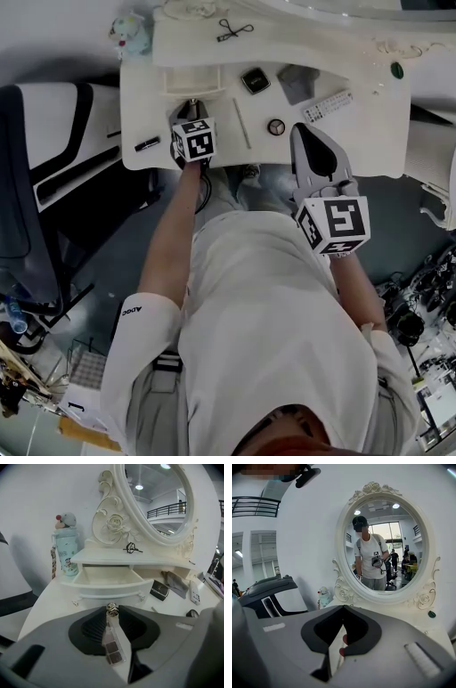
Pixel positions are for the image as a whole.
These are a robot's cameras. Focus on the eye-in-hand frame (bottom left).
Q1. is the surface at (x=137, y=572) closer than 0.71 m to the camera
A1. yep

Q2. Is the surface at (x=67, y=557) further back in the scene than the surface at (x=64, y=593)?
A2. yep

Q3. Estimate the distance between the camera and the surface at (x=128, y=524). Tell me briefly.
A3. Roughly 0.216 m from the viewpoint.

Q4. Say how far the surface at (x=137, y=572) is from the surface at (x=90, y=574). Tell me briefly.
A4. It comes to 0.221 m.

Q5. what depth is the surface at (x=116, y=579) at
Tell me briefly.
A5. About 0.219 m.

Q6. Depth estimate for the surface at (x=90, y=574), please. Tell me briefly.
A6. Close to 0.194 m.

